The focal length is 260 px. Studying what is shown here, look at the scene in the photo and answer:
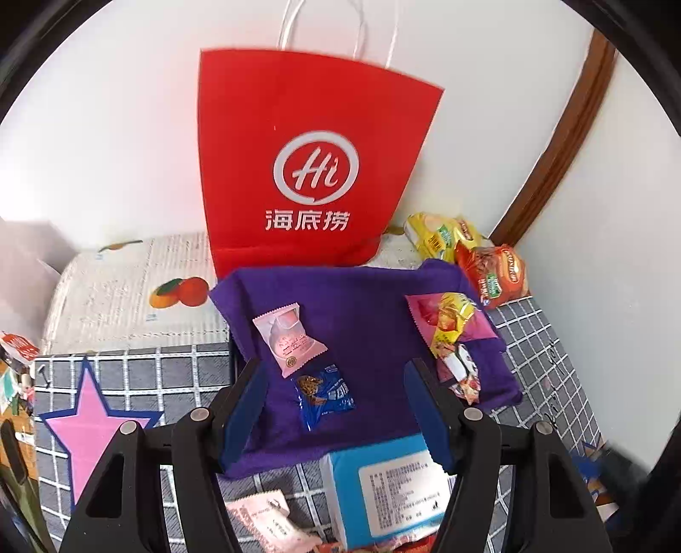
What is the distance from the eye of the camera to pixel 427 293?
35.9cm

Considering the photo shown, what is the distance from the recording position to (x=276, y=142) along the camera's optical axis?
0.196 meters

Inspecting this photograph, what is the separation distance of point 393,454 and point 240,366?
16.0cm

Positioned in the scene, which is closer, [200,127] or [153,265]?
[200,127]

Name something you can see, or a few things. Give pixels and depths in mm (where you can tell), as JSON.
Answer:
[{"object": "cartoon packet", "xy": [462, 374], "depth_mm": 235}, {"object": "pink star", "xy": [92, 430]}, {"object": "pink snack packet", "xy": [287, 336], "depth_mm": 264}, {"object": "purple towel", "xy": [366, 315], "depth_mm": 323}, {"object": "small blue packet", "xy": [326, 396], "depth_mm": 235}, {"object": "blue box", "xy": [383, 489], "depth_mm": 157}]

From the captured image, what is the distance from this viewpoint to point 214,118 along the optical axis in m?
0.160

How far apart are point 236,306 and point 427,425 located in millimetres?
225

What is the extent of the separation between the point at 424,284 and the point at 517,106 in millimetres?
407

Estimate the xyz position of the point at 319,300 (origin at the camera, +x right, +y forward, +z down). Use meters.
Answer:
(-0.020, 0.315, 0.006)

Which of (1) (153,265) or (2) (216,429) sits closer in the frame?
(2) (216,429)

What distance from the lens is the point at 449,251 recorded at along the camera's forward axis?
1.305 feet

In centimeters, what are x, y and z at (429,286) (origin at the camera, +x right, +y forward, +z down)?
(13.3, 36.0, -1.3)

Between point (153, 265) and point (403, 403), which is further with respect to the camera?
point (153, 265)

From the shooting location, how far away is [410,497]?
0.510 ft

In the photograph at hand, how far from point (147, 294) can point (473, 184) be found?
60.4 cm

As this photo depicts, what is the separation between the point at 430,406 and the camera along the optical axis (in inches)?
3.23

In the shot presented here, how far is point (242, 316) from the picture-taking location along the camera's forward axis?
25.8cm

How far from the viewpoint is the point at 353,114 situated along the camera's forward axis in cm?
19.1
